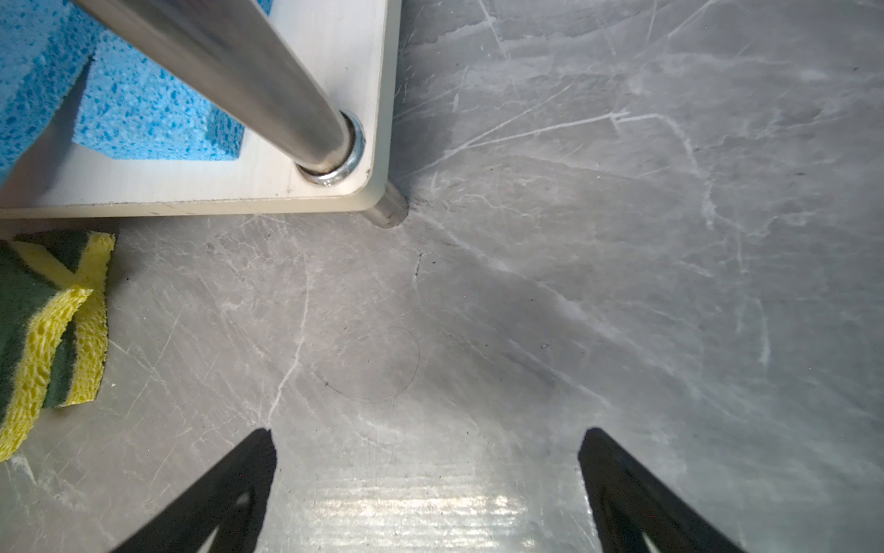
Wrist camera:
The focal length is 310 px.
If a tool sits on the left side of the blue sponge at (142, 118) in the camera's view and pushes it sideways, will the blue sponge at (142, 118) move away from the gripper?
no
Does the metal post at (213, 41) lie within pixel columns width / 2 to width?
no
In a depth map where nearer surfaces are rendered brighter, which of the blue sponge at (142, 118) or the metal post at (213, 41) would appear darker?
the blue sponge
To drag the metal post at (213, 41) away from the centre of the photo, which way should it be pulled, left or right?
left
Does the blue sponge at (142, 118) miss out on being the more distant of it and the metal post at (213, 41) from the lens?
no
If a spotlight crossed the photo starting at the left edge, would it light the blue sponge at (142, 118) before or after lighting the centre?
before
